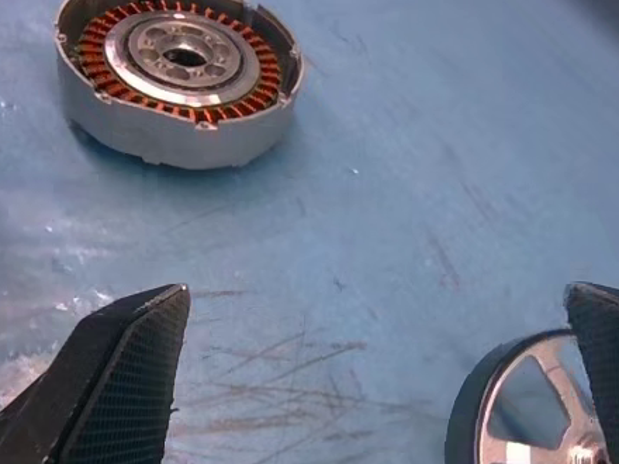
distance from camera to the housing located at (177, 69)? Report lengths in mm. It's 216 millimetres away.
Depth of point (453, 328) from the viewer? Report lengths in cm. Point (453, 328) sits about 22.0 centimetres away.
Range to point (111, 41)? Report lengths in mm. Approximately 214 millimetres.
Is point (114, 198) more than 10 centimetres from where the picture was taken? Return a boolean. True
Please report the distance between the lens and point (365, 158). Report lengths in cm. Its depth is about 26.7 centimetres.
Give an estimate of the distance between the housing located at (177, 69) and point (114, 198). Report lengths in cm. My estimate is 5.6 centimetres.
